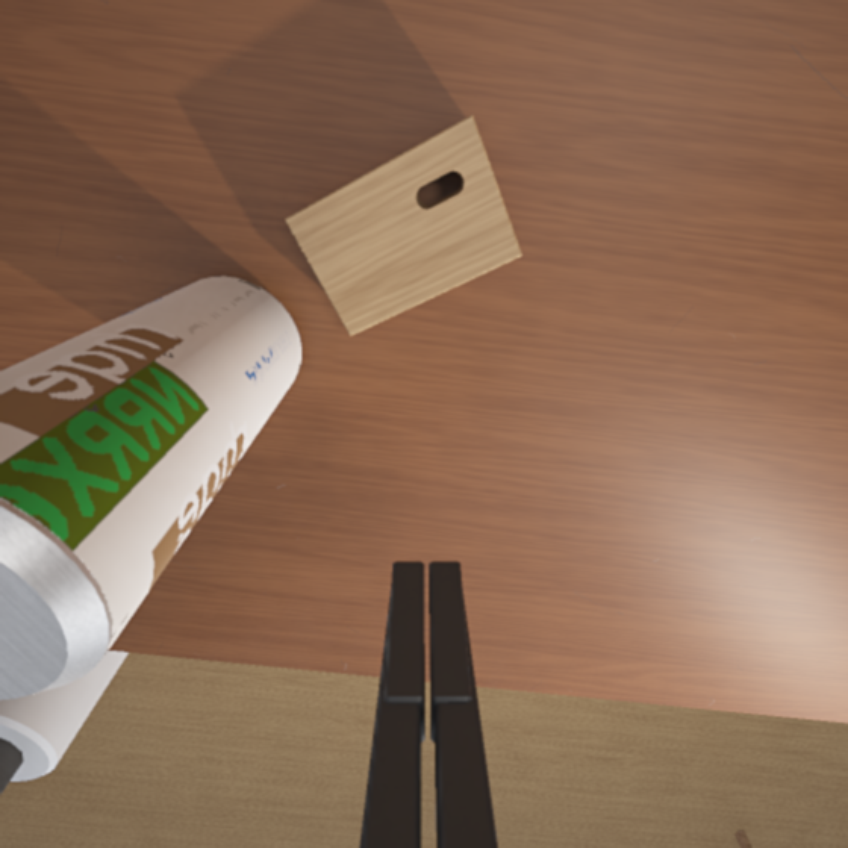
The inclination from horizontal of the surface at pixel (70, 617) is 45°.
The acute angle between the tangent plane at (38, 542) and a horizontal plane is 46°.
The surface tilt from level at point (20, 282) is 0°.
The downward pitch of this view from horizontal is 61°.
